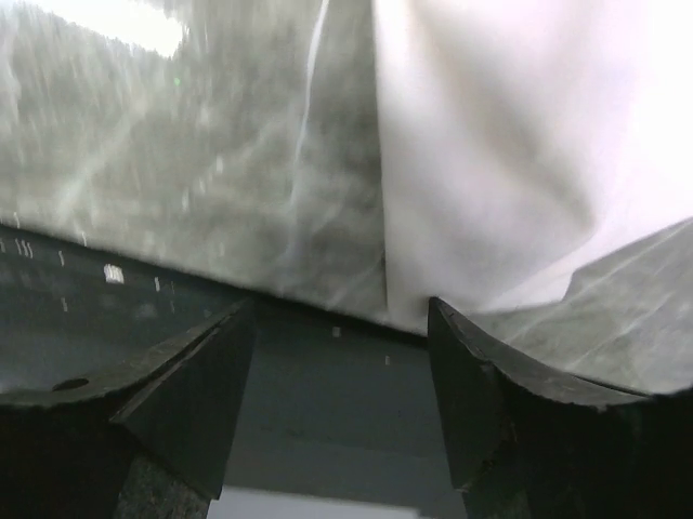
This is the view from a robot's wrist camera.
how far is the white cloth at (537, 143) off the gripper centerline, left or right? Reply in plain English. Something like 6.0cm to the right.
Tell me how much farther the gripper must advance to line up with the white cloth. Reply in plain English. 2.7cm.
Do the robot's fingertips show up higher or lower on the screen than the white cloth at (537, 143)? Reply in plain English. The robot's fingertips are lower in the image.
